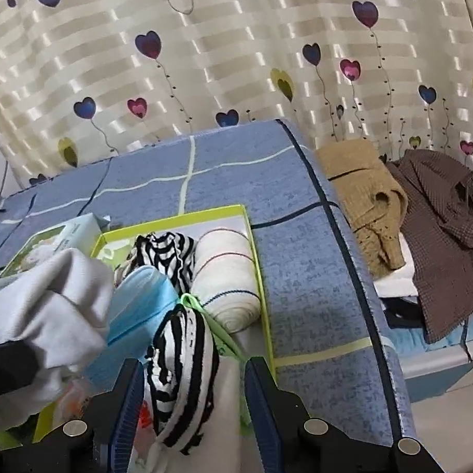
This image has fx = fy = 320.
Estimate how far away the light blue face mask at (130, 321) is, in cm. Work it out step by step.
Actual size ≈ 7.9 cm
Endpoints: (94, 384), (160, 272)
Apparent size = √((160 − 94)² + (384 − 272)²) = 130 px
Depth = focal length × actual size ÷ apparent size = 320 × 7.9 ÷ 130 = 19.4 cm
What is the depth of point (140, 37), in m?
0.436
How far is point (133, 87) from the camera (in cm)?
50.6
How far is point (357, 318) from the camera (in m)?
0.182
